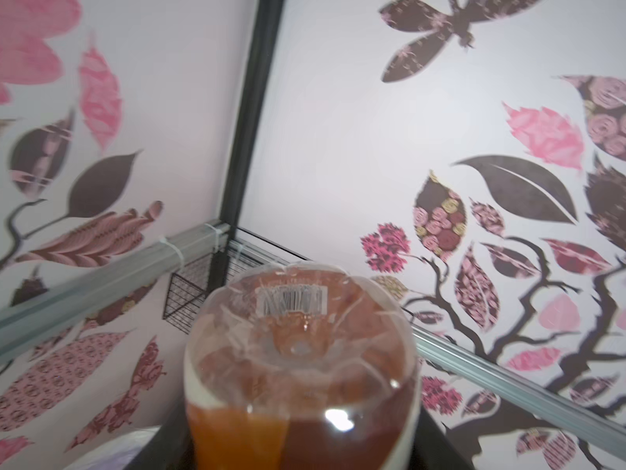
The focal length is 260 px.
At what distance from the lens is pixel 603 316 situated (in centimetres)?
40.2

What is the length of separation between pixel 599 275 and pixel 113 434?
2.658 ft

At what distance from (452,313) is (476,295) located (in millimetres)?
47

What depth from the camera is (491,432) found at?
1.694 ft

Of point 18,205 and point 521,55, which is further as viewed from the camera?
point 521,55

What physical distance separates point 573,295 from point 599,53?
0.961 ft

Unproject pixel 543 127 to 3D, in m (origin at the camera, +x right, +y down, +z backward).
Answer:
(0.297, -0.131, -0.356)

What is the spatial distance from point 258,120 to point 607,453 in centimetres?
76.6

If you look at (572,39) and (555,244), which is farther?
(555,244)

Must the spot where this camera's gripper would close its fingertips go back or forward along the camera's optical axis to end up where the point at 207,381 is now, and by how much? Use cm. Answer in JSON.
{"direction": "back", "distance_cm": 3.7}

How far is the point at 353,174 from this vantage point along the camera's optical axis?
0.44 metres

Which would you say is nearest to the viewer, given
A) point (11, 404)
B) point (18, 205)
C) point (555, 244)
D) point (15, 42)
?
point (15, 42)

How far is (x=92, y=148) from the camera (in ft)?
0.81

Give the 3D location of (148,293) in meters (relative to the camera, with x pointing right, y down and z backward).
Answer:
(-0.265, 0.086, -0.405)

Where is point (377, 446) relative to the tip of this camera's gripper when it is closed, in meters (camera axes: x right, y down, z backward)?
(0.021, -0.006, 0.038)

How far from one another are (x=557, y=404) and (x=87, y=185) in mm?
683

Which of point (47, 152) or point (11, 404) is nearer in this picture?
point (47, 152)

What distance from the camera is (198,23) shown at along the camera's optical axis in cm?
30.4

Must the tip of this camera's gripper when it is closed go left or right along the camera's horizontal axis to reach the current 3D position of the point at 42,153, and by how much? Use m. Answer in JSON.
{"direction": "left", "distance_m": 0.229}

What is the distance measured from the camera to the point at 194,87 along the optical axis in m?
0.34

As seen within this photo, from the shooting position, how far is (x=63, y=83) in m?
0.20

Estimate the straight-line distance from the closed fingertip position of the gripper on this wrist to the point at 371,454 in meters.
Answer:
0.04

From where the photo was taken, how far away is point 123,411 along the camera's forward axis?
1.535 ft

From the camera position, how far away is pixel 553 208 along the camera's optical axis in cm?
37.9

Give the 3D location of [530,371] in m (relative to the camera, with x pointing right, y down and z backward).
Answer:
(0.348, 0.206, -0.458)

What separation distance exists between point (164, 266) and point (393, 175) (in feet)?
1.22

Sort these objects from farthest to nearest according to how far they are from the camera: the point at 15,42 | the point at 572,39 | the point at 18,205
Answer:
the point at 572,39, the point at 18,205, the point at 15,42
